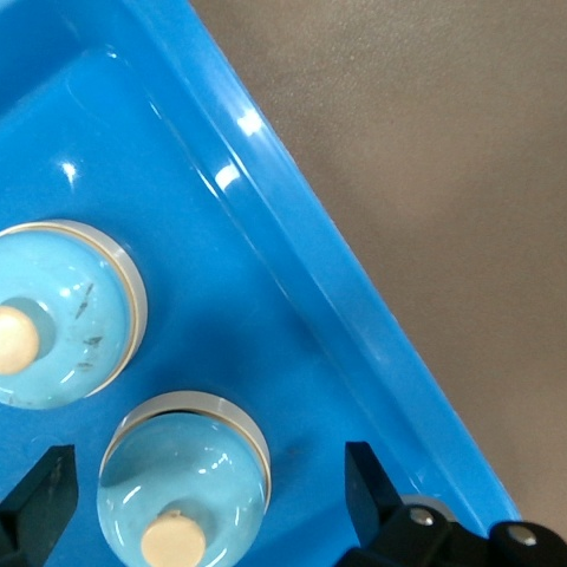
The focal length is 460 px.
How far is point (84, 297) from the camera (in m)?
0.136
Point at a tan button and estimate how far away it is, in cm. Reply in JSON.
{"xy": [173, 542], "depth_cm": 13.8}
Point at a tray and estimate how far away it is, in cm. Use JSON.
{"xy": [99, 112], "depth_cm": 15.8}
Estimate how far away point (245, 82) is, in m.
0.158
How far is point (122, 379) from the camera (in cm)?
17.6
